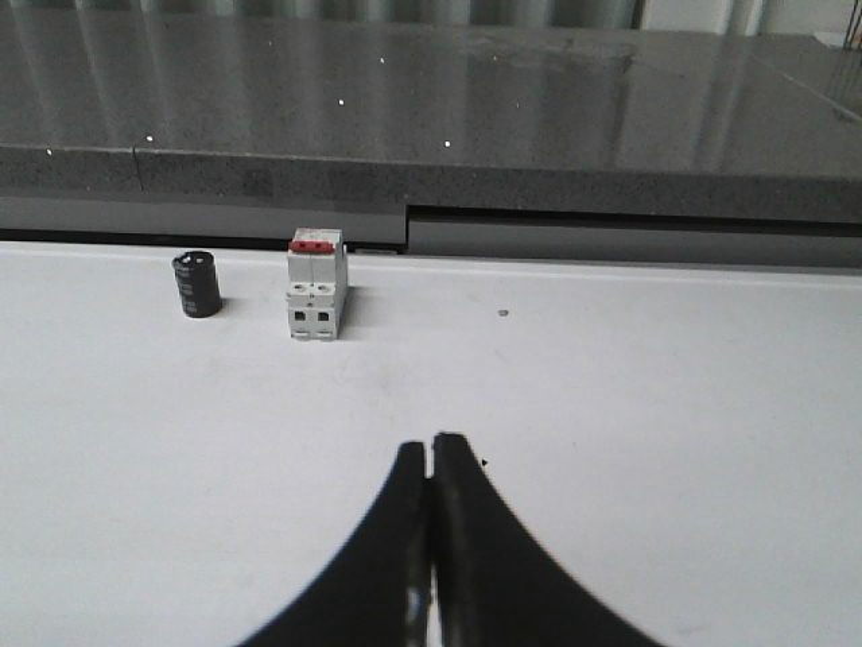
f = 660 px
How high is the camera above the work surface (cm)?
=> ~30.2 centimeters
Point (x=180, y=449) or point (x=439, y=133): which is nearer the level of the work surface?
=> point (x=180, y=449)
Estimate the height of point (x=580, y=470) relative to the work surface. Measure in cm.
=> ~0.0 centimeters
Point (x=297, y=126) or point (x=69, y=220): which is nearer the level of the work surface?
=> point (x=69, y=220)
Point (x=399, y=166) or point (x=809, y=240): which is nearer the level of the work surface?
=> point (x=809, y=240)
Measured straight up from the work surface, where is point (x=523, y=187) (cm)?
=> ~8.0 centimeters
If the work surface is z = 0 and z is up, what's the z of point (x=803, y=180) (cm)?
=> ~9.3 centimeters
